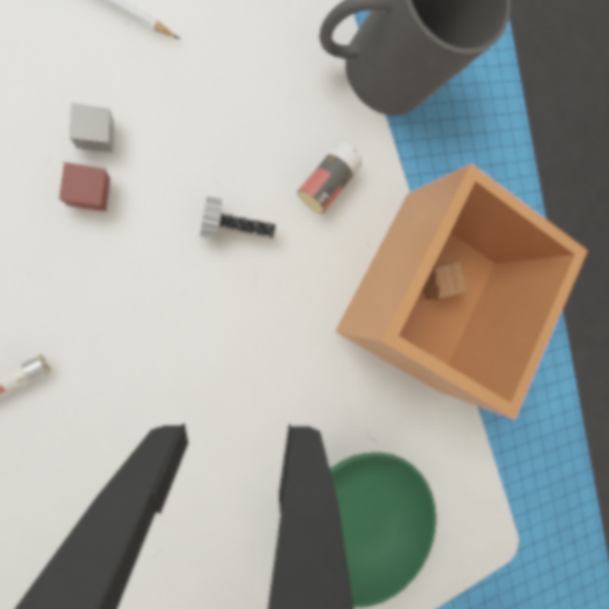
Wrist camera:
what is distance of the surface at <251, 272> to the camera
Measure in cm.
34.5 centimeters
Determine whether the block at <84, 186> is located at a distance greater than 50 centimeters from the camera. Reply YES or NO.
NO
The mug at <395, 37> from the bolt at <236, 223>, distance, in cm?
16.2 centimeters
ok so the surface at <483, 364> and the mug at <395, 37>, which one is further away from the camera in this shot
the surface at <483, 364>
Taking 70 centimeters as the threshold, is the cube at <91, 127> beyond it from the camera? Reply YES or NO.
NO
The bin at <496, 306> is how far from the camera, in cm?
36.4 centimeters
Distance of the cube at <91, 127> relative to the block at <84, 186>, in cm?
3.9 centimeters
